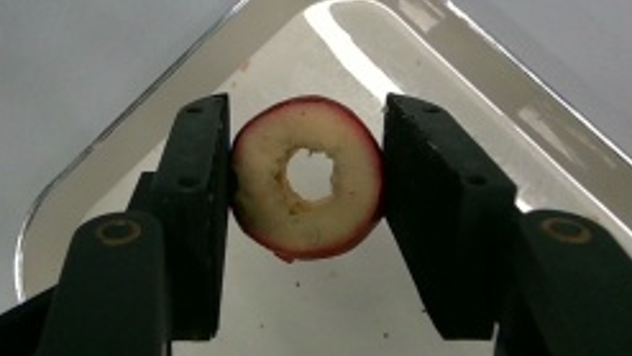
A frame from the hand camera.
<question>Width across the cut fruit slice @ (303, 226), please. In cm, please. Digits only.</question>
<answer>2</answer>
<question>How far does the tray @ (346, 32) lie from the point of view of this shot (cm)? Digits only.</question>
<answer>17</answer>
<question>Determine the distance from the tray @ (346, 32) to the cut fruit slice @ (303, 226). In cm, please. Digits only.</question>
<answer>10</answer>
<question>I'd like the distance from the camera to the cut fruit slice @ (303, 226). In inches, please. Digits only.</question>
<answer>3</answer>
